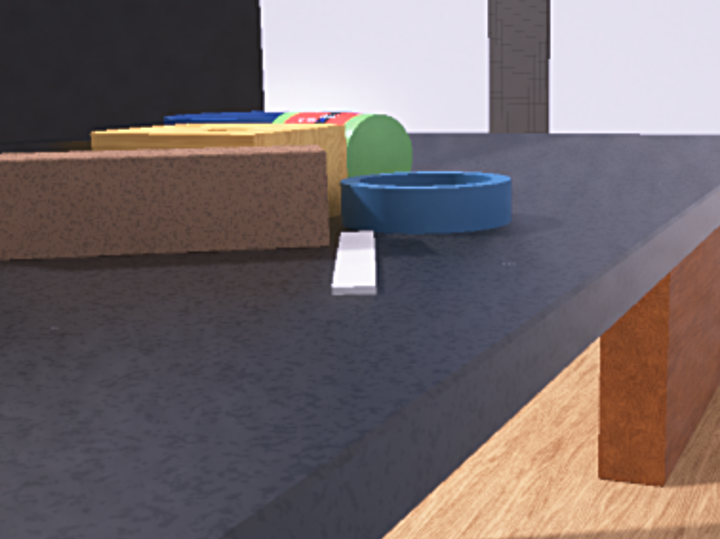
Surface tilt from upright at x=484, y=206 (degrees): 0
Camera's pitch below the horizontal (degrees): 10
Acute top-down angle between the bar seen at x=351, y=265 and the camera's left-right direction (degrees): 90
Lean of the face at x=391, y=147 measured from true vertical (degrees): 0
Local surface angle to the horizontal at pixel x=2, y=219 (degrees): 90
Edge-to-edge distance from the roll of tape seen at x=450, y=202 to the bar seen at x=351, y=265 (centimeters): 1.7
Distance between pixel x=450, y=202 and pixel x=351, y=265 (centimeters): 12.4
